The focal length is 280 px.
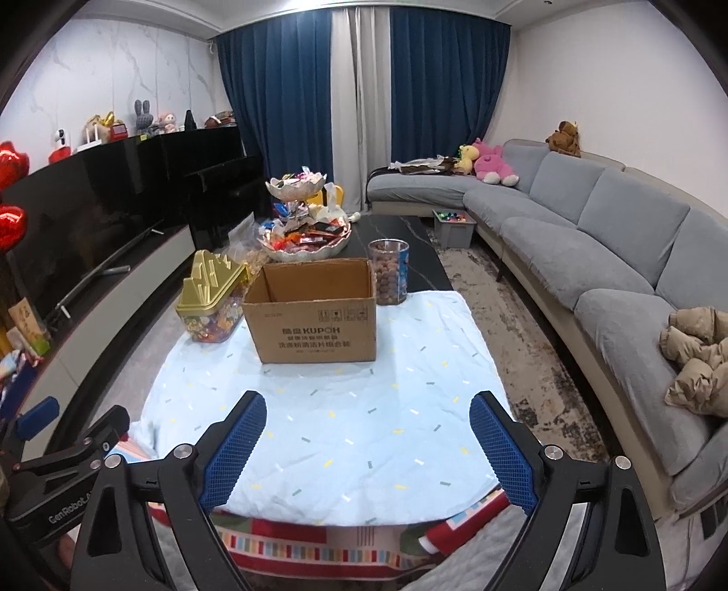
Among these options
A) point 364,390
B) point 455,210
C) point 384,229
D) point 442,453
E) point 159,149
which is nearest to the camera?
point 442,453

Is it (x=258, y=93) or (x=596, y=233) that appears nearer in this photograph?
(x=596, y=233)

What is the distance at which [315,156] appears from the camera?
2407 mm

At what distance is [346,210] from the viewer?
2.719m

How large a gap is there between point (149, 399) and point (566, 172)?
7.907ft

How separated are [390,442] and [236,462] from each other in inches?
13.99

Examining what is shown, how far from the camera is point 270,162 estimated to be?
2431 millimetres

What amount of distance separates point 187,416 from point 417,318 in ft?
1.760

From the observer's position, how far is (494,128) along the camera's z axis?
231.2 centimetres

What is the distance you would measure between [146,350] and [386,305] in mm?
1337

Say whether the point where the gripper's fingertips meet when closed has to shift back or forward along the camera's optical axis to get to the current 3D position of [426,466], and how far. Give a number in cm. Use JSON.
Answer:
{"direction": "forward", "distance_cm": 23.0}

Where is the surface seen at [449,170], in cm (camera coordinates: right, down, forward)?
(71.5, -126.1, 218.5)

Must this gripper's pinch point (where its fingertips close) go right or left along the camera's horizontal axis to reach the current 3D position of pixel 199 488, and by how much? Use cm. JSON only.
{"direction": "left", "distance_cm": 5.0}

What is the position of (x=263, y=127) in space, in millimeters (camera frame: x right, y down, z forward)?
(-1066, -1889, 2254)

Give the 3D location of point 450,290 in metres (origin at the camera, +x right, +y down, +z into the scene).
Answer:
(0.226, -0.063, 0.749)

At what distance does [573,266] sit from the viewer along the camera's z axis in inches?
32.99

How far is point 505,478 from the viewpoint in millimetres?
75

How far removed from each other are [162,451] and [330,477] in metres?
0.312

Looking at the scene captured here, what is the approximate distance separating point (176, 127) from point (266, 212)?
1.389 metres

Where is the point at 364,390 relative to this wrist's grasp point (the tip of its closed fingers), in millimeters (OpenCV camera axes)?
(-8, 101, 354)

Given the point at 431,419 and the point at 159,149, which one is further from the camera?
the point at 159,149

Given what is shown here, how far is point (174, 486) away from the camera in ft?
0.174

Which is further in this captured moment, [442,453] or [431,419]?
[431,419]

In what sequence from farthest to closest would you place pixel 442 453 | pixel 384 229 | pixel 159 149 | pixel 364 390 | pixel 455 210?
pixel 455 210, pixel 159 149, pixel 384 229, pixel 364 390, pixel 442 453

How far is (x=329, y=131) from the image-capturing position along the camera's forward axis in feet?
7.447

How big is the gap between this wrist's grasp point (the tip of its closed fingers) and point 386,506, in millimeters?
288

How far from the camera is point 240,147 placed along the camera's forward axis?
2.421m
